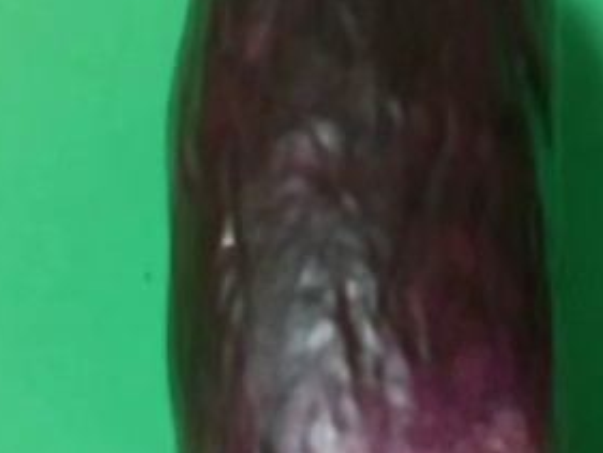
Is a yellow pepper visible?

no

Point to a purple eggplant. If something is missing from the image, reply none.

(370, 295)

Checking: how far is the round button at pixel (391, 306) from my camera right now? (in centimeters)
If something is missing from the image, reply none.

none

